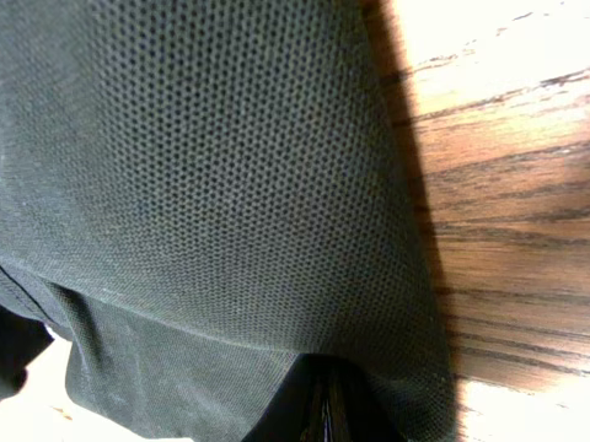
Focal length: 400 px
> Estimate the camera's range to the spot at pixel x=135, y=112. Use mm.
64 mm
> Find the distance between the spot at pixel x=432, y=222 and the camera. Use mm.
65 mm
> What distance separates the spot at pixel x=250, y=227 from the spot at pixel x=92, y=252 in mm?
43 mm
> Does the spot at pixel x=250, y=227 appear deeper in the image than the spot at pixel x=92, y=252? Reply YES or NO.
NO
